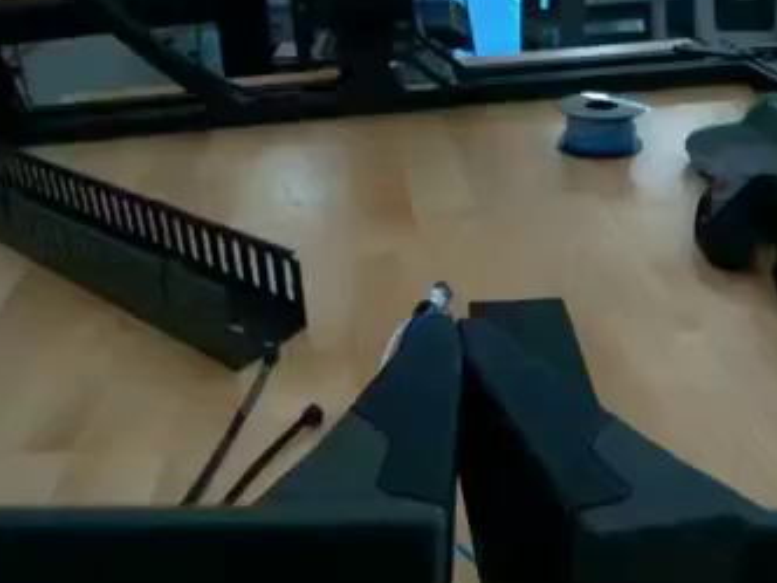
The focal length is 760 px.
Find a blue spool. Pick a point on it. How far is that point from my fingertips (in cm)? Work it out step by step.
Where the fingertips would meet: at (456, 350), depth ≈ 10.9 cm
Blue spool: at (600, 136), depth ≈ 59.1 cm
Ahead = object depth - fingertip depth = 59.1 - 10.9 = 48.2 cm
Right of the fingertips ≈ 15.9 cm
Down from the fingertips ≈ -8.4 cm
Distance = √(ahead² + right² + down²) = √(48.2² + 15.9² + (-8.4)²) = 51.4 cm
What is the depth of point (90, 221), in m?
0.534
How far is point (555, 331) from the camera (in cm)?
39.6
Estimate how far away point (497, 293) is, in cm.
43.4
